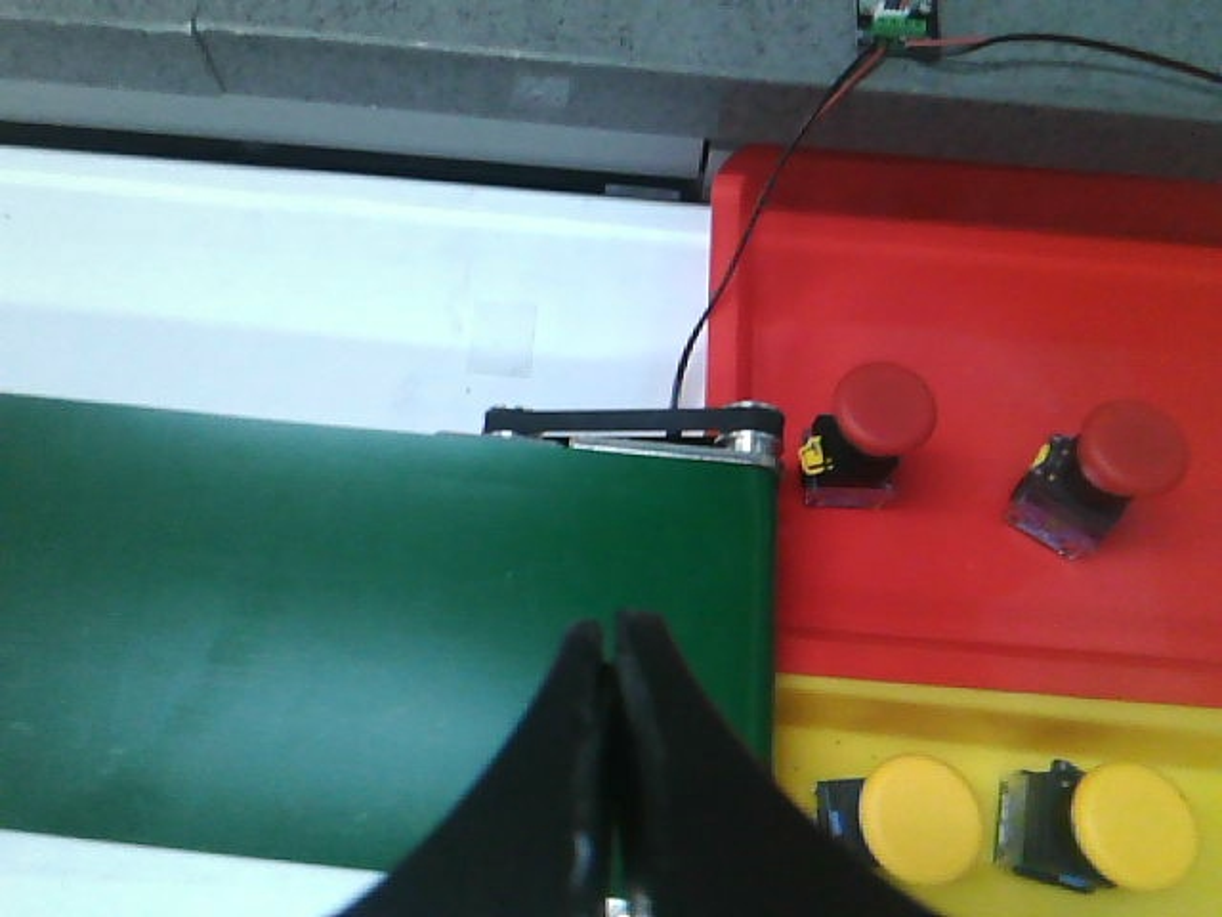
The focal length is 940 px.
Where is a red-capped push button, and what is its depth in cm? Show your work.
Pixel: (884, 405)
Edges: (863, 366), (906, 451)
Apparent size = √((906 - 863)² + (451 - 366)²) = 95 px
Physical size ≈ 3.6 cm
Distance from the camera = focal length × physical size / apparent size = 940 × 3.6 / 95 = 35.6 cm
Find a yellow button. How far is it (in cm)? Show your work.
Pixel: (1135, 830)
Edges: (1094, 865), (1174, 786)
Apparent size = √((1174 - 1094)² + (865 - 786)²) = 112 px
Physical size ≈ 3.5 cm
Distance from the camera = focal length × physical size / apparent size = 940 × 3.5 / 112 = 29.4 cm
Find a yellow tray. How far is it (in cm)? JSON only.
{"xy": [842, 726], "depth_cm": 36.6}
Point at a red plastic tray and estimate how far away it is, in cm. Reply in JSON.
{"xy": [1045, 295], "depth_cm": 45.6}
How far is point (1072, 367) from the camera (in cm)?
43.9
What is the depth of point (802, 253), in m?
0.464
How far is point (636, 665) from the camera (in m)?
0.097
